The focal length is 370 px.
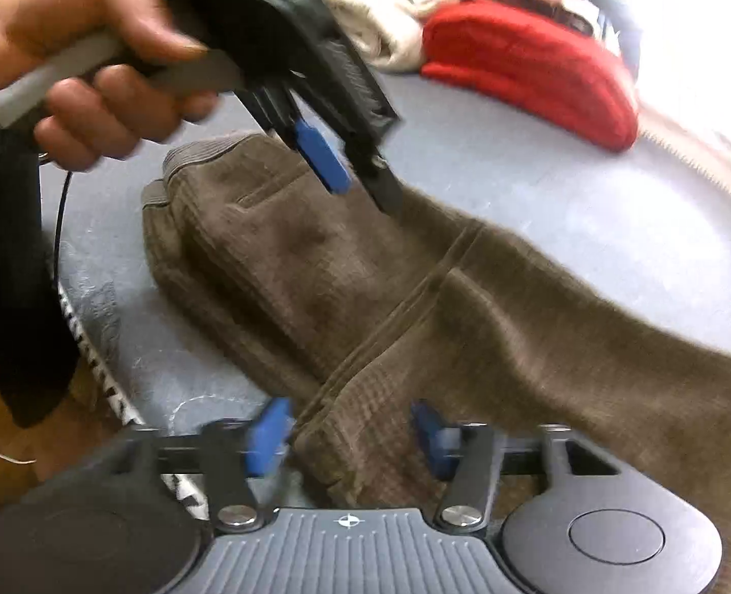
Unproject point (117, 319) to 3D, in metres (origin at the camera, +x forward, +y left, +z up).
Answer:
(0.272, 0.209, -0.016)

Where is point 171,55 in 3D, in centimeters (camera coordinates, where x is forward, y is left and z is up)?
(11.8, 7.8, 10.1)

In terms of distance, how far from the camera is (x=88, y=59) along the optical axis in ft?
0.365

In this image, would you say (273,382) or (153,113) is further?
(273,382)

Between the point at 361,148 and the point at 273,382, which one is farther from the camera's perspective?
the point at 273,382

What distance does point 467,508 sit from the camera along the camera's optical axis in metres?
0.059

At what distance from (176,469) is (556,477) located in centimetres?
8.4

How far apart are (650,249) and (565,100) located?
1.546 ft

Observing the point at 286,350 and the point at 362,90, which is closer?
the point at 362,90

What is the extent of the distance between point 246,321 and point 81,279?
199 millimetres

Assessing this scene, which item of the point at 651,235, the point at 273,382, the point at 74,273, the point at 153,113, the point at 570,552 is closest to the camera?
the point at 570,552

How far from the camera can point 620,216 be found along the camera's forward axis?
1.602 ft

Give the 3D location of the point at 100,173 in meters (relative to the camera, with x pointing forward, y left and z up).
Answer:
(0.442, 0.390, 0.191)

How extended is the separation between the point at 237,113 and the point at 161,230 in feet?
1.281

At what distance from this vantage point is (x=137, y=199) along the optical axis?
15.61 inches

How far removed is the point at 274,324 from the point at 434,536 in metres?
0.220

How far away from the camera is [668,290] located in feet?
1.223

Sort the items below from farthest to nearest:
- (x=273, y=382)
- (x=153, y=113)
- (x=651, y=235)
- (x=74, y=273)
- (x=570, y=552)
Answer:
1. (x=651, y=235)
2. (x=74, y=273)
3. (x=273, y=382)
4. (x=153, y=113)
5. (x=570, y=552)

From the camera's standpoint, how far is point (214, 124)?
547 millimetres

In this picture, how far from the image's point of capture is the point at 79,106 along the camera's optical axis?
0.116 m

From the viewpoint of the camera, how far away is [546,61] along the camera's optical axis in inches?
26.02

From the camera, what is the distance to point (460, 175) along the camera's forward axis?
489mm

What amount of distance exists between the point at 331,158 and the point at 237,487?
22.8 cm
